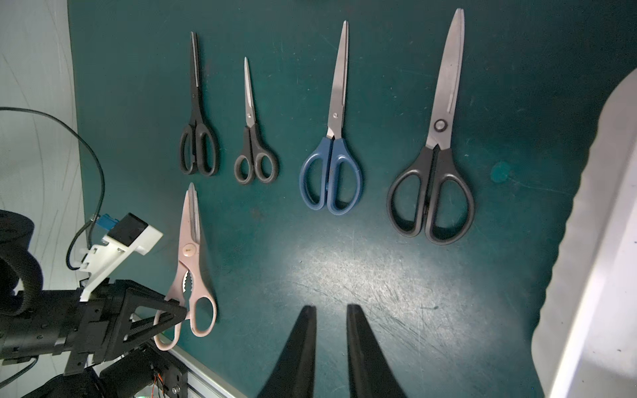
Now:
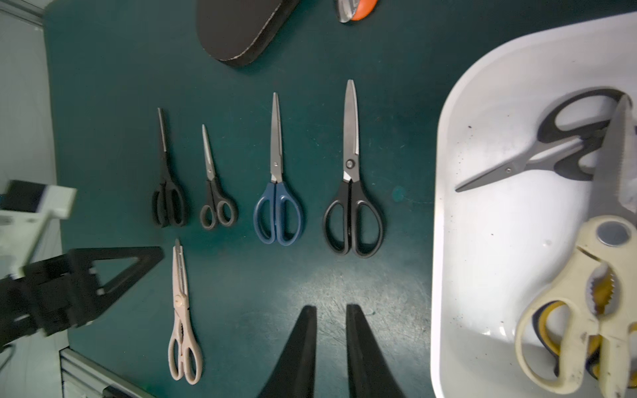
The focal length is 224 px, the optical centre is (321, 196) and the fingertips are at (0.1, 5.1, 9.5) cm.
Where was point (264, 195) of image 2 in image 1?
[317, 152]
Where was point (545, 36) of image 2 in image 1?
out of view
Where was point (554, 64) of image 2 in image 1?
out of view
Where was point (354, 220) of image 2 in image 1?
[435, 197]
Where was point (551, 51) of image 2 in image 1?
out of view
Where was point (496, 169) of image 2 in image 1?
out of view
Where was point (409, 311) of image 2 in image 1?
[484, 314]
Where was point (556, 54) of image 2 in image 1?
out of view
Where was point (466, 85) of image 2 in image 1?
out of view
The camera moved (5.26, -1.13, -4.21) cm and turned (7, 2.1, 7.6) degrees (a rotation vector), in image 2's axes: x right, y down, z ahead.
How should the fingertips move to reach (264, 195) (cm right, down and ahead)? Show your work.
Match in image 1: (317, 152)
Lens distortion: small
With the camera's turn undone = (317, 152) rotated by (-7, -2.1, -7.6) degrees = (305, 181)
Disparity in x = 305 - 264 = 41 px
Pixels from centre = 305 - 321 = -16 px
Depth = (focal length * move right - pixels from centre * move ahead) / disparity = (224 * 5.26 - (-16) * (-4.21)) / 41 = (1178.24 - 67.36) / 41 = 1110.88 / 41 = 27.1 cm
Right of the camera = (x - centre x) * depth / focal length = (264 - 321) * 27.1 / 224 = -6.9 cm
Down from the camera = (y - centre y) * depth / focal length = (195 - 196) * 27.1 / 224 = -0.1 cm
Offset = (right, down, depth) - fingertips = (-6.9, -0.1, 27.1) - (0.1, 5.1, 9.5) = (-7.0, -5.2, 17.6) cm
Is that point where the fingertips would close? no
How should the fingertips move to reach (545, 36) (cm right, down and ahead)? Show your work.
Match in image 1: out of view, so can't triangulate
Depth: about 12.6 cm
Right of the camera: about 12.7 cm
Down from the camera: about -8.5 cm
Offset = (right, down, depth) - fingertips = (12.7, -8.5, 12.6) - (0.1, 5.1, 9.5) = (12.6, -13.6, 3.1) cm
Is that point where the fingertips would close? no
